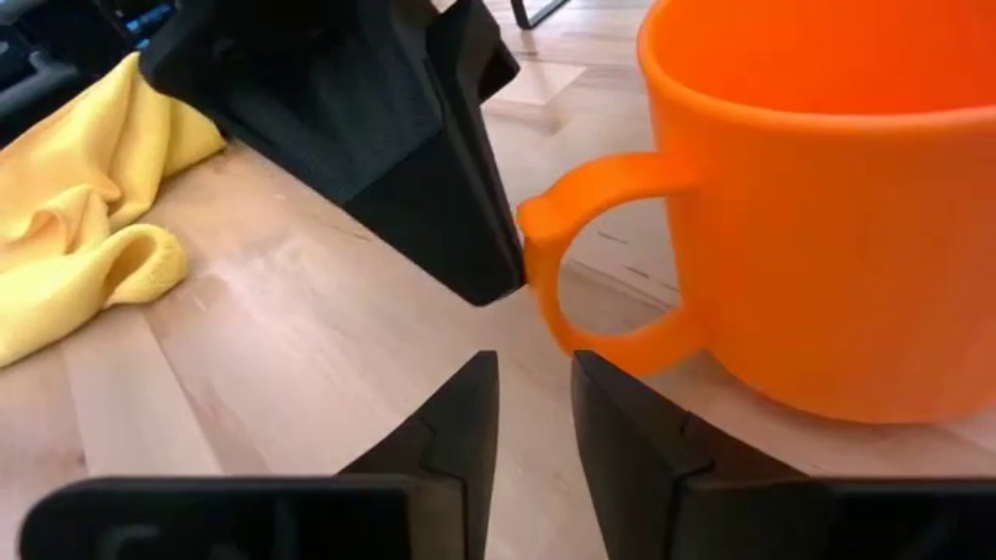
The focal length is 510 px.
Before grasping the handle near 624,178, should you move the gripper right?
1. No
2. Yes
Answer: 2
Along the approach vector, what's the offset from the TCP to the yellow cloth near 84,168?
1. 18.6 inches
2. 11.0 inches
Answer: 2
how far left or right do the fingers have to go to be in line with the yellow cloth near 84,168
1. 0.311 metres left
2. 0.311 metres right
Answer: 1
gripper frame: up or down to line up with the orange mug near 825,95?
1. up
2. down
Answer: 1
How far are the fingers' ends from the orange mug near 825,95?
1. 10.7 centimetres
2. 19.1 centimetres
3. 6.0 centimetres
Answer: 1
